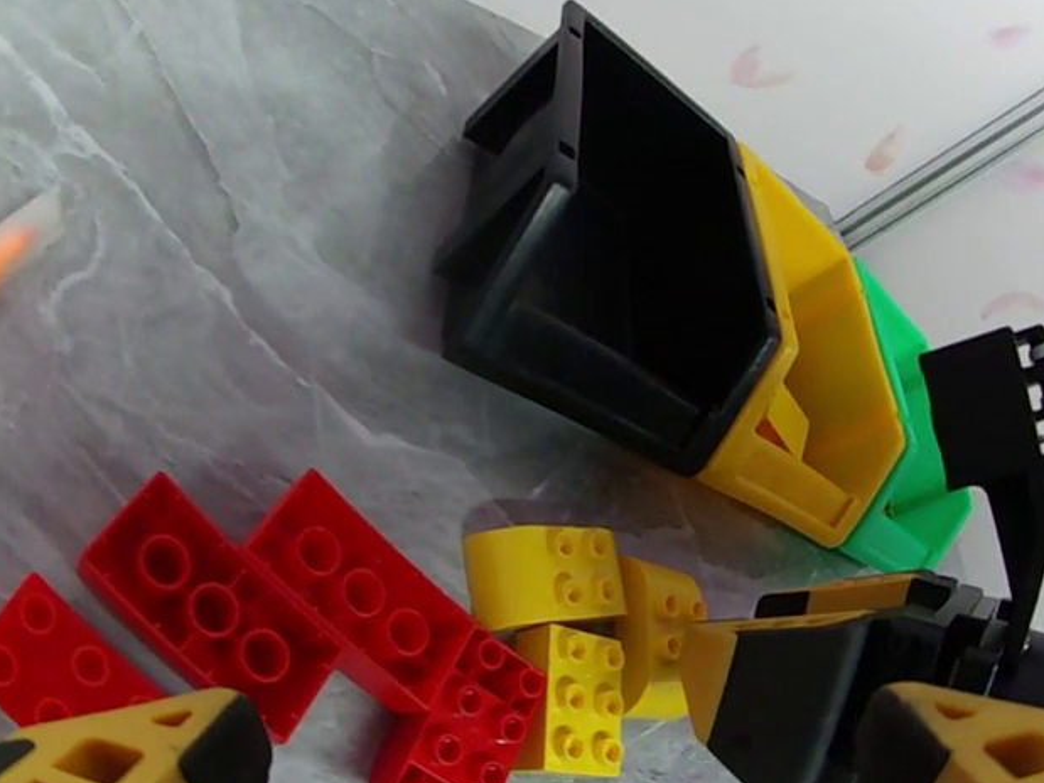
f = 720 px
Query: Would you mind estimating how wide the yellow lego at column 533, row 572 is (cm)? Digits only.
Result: 3.1
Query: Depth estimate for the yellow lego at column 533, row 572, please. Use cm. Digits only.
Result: 22.0
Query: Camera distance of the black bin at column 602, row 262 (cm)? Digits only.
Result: 35.5
